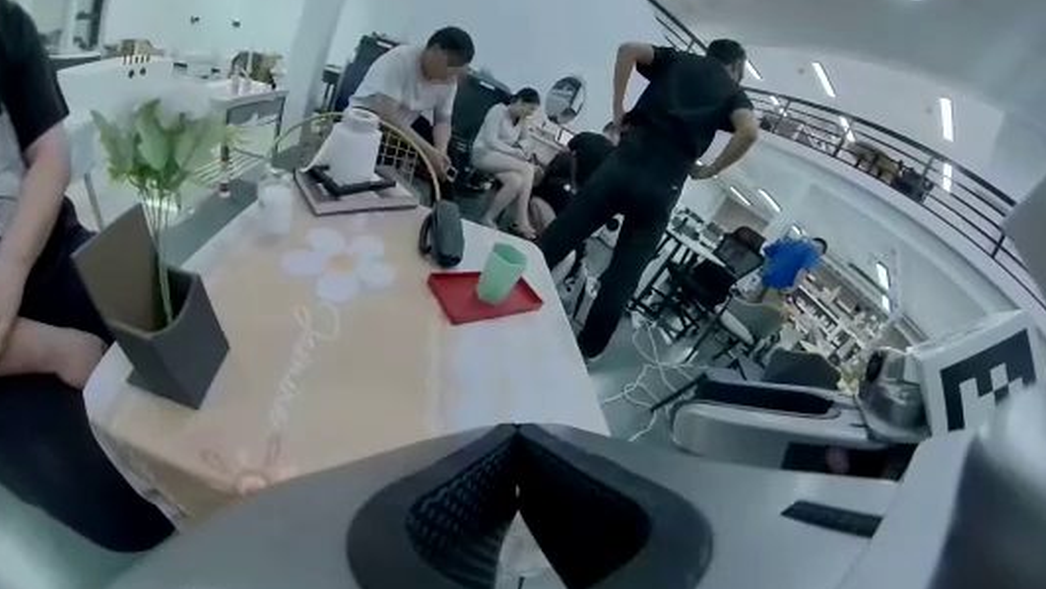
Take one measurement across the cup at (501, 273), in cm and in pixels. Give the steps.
True size ≈ 10.3 cm
Endpoints: (491, 302), (513, 245)
Apparent size = √((513 - 491)² + (302 - 245)²) = 61 px
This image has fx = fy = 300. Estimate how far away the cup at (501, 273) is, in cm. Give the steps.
Depth = focal length × true size / apparent size = 300 × 10.3 / 61 = 50.7 cm
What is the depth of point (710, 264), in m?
2.422
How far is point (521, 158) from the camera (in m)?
2.205
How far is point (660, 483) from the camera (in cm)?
6.2
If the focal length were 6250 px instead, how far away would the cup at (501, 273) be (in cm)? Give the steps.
Depth = focal length × true size / apparent size = 6250 × 10.3 / 61 = 1055.3 cm
